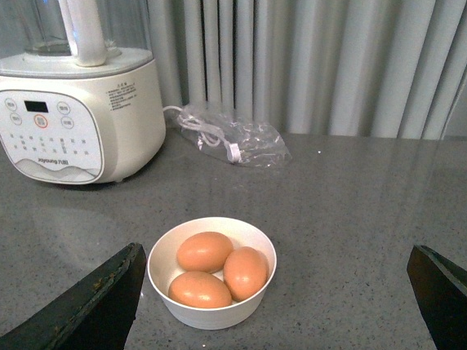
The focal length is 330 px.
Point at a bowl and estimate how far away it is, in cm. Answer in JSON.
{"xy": [163, 266], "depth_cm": 32.2}
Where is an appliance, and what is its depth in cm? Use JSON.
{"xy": [76, 105], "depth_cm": 40.2}
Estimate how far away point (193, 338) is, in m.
0.28
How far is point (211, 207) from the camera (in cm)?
45.8
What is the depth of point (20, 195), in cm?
47.9
